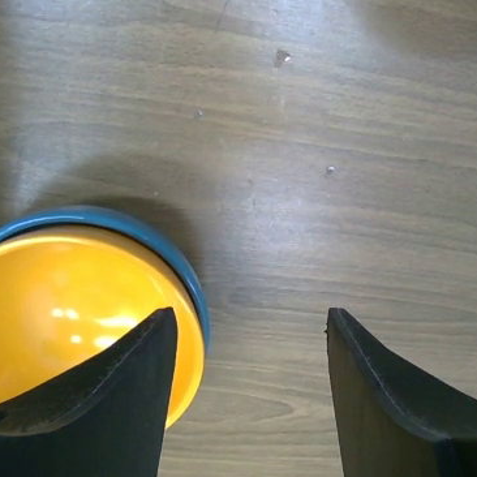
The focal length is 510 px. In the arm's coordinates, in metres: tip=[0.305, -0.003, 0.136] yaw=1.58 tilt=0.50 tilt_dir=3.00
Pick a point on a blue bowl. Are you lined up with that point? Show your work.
Blue bowl: pixel (183, 276)
Going straight down, the gripper lands at: (238, 204)
Error right in the picture ≈ -0.027 m
Error up in the picture ≈ -0.020 m
Picture right, in the arm's axes = (cos(yaw), sin(yaw)) = (cos(1.58), sin(1.58)) = (-0.009, 1.000)
Picture up, in the arm's axes = (-sin(yaw), cos(yaw)) = (-1.000, -0.009)
Move = error right × picture right + error up × picture up = -0.027 × (-0.009, 1.000) + (-0.020) × (-1.000, -0.009) = (0.020, -0.027) m
Target = tip + move = (0.305, -0.003) + (0.020, -0.027) = (0.325, -0.030) m
Length of the move = √(0.020² + (-0.027)²) = 0.034 m
Lined up (within 0.02 m)? 0.034 ≥ 0.02, so no
